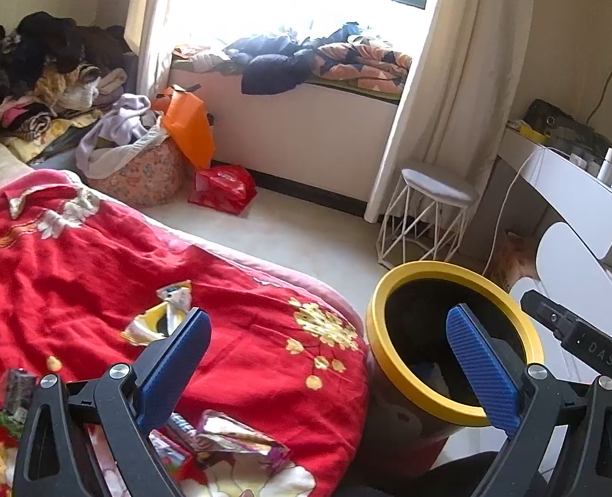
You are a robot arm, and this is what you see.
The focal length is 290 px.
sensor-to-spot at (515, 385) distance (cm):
6.0
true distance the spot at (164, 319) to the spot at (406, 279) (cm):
32.3
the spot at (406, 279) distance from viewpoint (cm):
40.3
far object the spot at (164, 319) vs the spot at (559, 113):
spot at (559, 113)
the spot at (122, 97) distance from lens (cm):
109.3
